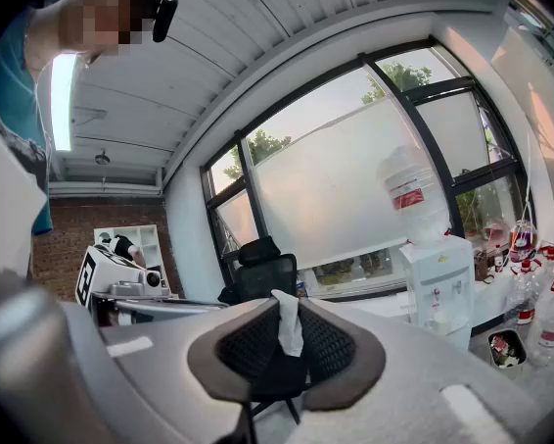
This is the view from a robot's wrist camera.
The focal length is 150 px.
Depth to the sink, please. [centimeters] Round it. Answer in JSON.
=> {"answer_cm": null}
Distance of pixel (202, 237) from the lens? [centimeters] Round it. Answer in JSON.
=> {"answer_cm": 194}
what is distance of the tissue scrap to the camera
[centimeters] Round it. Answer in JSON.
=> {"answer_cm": 9}
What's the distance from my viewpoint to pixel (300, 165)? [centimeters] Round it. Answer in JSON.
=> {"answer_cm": 137}
